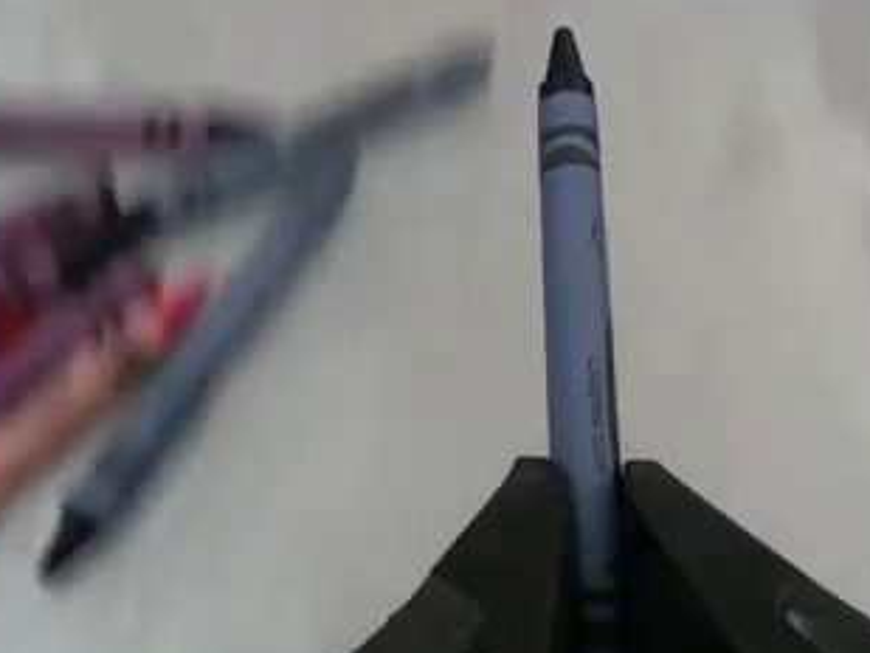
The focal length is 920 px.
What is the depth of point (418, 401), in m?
0.155
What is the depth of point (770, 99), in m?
0.212
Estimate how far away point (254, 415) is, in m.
0.147
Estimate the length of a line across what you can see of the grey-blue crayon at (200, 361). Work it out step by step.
Real size ≈ 9.3 cm
Endpoints: (53, 578), (346, 147)
Apparent size = sqrt((346 - 53)^2 + (578 - 147)^2) = 521 px
